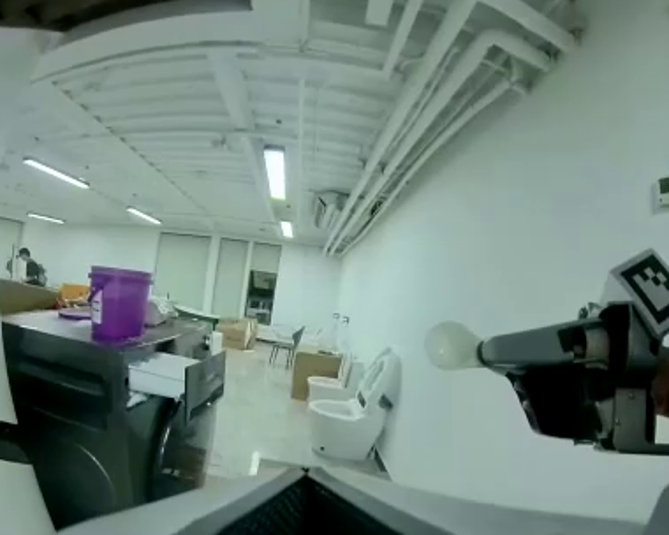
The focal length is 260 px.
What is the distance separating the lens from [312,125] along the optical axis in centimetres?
243.9

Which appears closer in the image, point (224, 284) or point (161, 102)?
point (161, 102)

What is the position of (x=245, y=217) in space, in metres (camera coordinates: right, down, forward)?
(-1.671, -1.008, 5.016)

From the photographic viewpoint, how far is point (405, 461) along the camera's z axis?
1.523 metres

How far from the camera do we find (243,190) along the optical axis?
3994mm

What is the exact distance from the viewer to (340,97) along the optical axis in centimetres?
205.6

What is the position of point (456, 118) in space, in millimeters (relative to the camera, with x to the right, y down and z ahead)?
(756, -943, 1585)

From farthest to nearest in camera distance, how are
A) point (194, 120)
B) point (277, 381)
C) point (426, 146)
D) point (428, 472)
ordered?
point (277, 381) > point (194, 120) > point (426, 146) > point (428, 472)

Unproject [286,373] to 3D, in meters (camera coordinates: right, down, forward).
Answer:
(-0.768, 1.701, 3.973)

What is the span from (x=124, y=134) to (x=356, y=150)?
2.519m

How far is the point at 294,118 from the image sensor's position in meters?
2.377

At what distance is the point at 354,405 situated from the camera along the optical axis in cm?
212.8

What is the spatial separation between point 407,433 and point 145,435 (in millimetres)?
1754

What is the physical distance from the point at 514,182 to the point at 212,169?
339.9 centimetres

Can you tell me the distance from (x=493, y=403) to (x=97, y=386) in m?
1.441

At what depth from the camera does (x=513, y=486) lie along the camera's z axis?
2.404ft

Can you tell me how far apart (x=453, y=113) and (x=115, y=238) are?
5310 millimetres

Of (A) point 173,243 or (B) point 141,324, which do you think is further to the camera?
(A) point 173,243

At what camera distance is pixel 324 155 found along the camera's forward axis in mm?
2934

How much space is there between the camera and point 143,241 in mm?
4189

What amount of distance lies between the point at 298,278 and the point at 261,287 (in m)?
0.695

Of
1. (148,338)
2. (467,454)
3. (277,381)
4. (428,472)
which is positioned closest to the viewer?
(148,338)

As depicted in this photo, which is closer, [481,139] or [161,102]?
[481,139]
